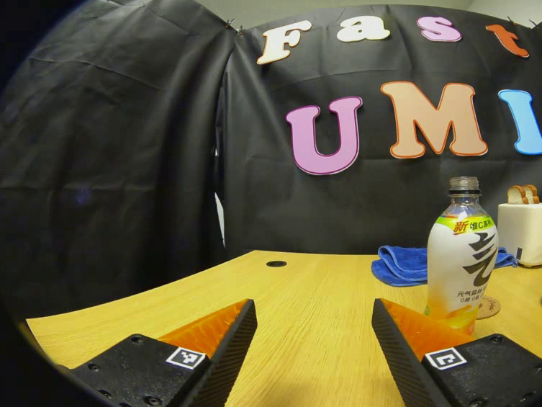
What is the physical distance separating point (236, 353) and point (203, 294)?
356 millimetres

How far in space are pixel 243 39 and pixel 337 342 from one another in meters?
1.53

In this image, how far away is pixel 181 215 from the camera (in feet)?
2.57

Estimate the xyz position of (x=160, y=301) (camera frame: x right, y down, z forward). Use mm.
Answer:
(-219, 203, 365)

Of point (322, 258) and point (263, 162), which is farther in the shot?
point (263, 162)

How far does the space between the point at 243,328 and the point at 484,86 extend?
1.10 meters

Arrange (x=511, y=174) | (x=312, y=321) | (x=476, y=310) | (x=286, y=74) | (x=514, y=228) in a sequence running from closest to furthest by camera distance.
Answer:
(x=476, y=310), (x=312, y=321), (x=514, y=228), (x=511, y=174), (x=286, y=74)

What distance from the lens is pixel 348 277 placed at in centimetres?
47.7

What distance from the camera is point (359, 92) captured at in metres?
0.75

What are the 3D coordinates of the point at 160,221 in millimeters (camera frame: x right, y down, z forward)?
(-380, 67, 722)

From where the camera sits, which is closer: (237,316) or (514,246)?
(237,316)

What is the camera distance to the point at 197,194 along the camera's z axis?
0.83 metres

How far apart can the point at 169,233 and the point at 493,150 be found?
120.4cm

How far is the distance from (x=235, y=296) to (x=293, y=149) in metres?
0.68

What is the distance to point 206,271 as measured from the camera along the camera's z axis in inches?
22.17

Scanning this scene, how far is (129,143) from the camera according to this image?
0.64 metres

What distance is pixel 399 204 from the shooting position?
70.7 centimetres

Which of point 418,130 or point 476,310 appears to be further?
point 418,130

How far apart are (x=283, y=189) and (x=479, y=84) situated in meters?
0.96

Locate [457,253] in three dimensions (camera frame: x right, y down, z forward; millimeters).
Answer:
(133, 43, 124)

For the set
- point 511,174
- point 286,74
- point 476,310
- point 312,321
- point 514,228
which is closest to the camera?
point 476,310

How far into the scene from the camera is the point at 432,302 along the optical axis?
15.1 centimetres

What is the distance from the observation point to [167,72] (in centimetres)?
72.9
